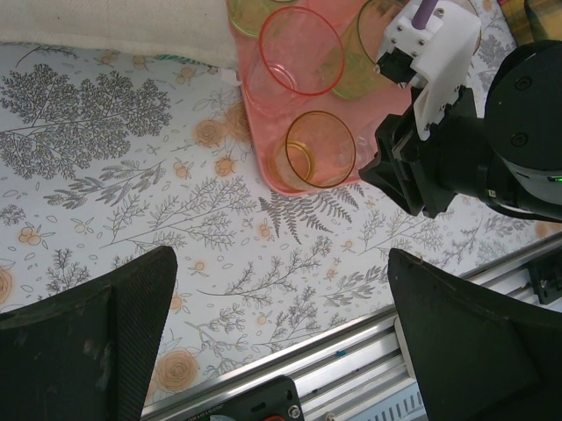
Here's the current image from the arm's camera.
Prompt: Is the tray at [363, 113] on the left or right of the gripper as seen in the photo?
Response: right

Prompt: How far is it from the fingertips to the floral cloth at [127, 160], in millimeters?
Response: 247mm

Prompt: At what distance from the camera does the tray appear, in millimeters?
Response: 433mm

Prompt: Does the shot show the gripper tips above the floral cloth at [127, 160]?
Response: no

